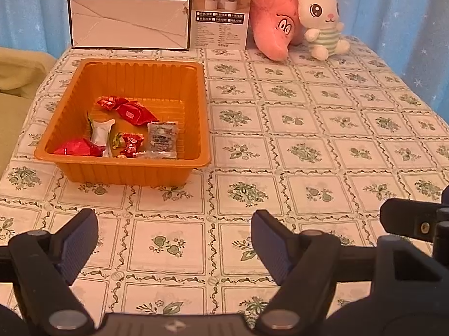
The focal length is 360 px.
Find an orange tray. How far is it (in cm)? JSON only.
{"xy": [171, 89], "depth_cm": 63.6}
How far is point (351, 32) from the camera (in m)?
1.004
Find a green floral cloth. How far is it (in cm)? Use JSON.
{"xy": [312, 142], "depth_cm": 55.9}
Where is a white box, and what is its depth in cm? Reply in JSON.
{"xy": [109, 12], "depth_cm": 76.6}
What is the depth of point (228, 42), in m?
0.825
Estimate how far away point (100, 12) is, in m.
0.766
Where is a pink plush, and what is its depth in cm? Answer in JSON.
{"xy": [274, 21], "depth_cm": 79.4}
